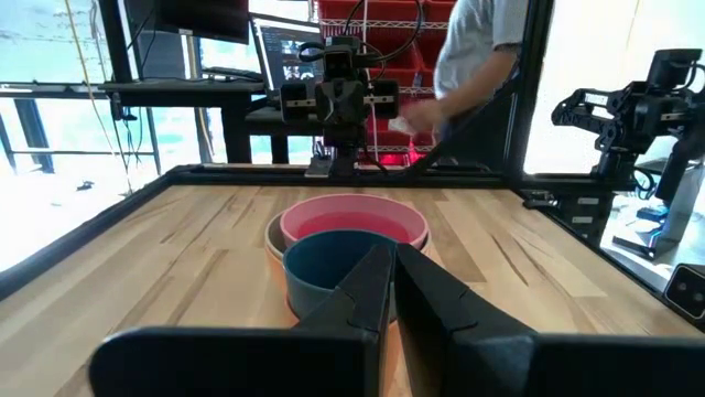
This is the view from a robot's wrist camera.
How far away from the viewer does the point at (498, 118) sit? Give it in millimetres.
approximately 836 mm
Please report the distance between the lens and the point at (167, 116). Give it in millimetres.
approximately 2945 mm
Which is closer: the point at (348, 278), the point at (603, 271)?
the point at (348, 278)
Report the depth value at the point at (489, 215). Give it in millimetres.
approximately 646 mm
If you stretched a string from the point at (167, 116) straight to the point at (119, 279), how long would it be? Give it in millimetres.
approximately 2946 mm
